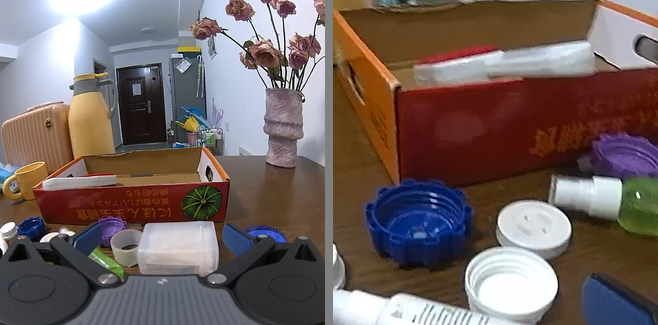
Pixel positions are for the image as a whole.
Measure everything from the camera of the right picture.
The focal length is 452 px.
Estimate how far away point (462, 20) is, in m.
0.466
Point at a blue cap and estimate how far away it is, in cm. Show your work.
Pixel: (417, 222)
Opposite edges: (365, 222), (473, 224)
Apparent size = √((473 − 365)² + (224 − 222)²) = 108 px
Real size ≈ 5.4 cm
Distance from the camera = focal length × real size ÷ apparent size = 452 × 5.4 ÷ 108 = 22.6 cm
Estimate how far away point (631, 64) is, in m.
0.479
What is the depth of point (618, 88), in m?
0.288
